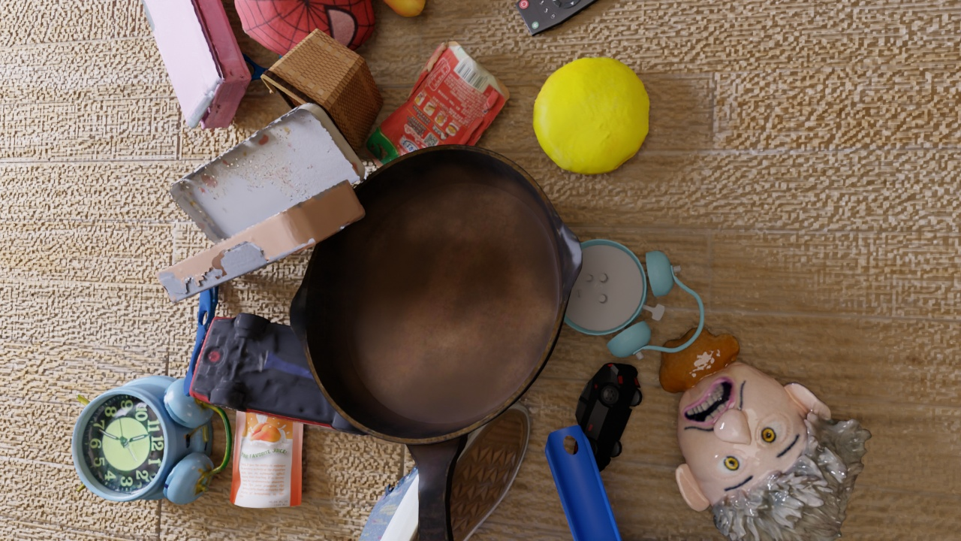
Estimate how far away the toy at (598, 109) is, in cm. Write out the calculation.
Edges: (532, 115), (649, 115)
Physical size across the view ≈ 9.3 cm
Apparent size = 649 − 532 = 117 px
Focal length ≈ 690 px
Depth = focal length × physical size / apparent size = 690 × 9.3 / 117 = 54.8 cm
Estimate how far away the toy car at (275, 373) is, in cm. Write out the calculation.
Edges: (191, 395), (356, 429)
Physical size across the view ≈ 14.6 cm
Apparent size = √((356 − 191)² + (429 − 395)²) = 168 px
Depth = focal length × physical size / apparent size = 690 × 14.6 / 168 = 60.0 cm
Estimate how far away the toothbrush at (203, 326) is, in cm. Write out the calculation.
Edges: (207, 289), (188, 394)
Physical size across the view ≈ 9.8 cm
Apparent size = √((207 − 188)² + (394 − 289)²) = 107 px
Depth = focal length × physical size / apparent size = 690 × 9.8 / 107 = 63.2 cm
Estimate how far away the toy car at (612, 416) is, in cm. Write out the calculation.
Edges: (636, 368), (597, 464)
Physical size across the view ≈ 8.2 cm
Apparent size = √((636 − 597)² + (464 − 368)²) = 104 px
Depth = focal length × physical size / apparent size = 690 × 8.2 / 104 = 54.4 cm
